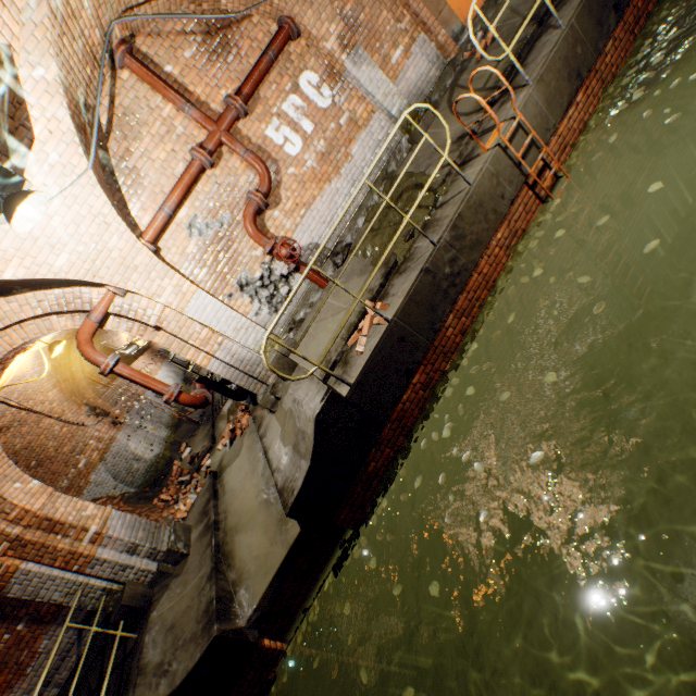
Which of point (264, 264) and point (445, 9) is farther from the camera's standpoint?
point (445, 9)

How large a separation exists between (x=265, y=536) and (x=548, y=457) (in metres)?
5.02

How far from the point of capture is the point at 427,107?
4.45 metres

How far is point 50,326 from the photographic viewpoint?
519 centimetres

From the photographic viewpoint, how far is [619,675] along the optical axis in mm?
4863

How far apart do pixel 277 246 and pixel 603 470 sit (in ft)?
22.0

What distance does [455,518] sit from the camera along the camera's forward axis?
3781mm

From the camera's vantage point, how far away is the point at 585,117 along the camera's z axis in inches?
214

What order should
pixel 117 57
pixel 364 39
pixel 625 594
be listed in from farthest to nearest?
pixel 364 39, pixel 625 594, pixel 117 57

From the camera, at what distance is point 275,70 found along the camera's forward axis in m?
5.77

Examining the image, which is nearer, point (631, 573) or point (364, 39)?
point (631, 573)

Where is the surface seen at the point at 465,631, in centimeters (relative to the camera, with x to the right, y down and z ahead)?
(203, 488, 600)

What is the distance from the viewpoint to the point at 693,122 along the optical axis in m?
6.38

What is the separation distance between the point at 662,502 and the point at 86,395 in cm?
1425

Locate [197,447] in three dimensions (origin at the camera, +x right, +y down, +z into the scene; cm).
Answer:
(-467, 309, 1080)

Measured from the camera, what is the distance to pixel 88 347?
522cm

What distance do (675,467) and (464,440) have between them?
3299 mm

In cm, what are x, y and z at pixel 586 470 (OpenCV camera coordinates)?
(416, 213, 606)

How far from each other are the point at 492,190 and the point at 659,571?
6011 mm

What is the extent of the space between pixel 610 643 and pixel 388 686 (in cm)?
343

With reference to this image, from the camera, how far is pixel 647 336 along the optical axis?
632 centimetres

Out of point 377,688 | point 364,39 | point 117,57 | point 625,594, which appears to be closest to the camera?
point 117,57

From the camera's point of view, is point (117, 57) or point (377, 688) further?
point (377, 688)
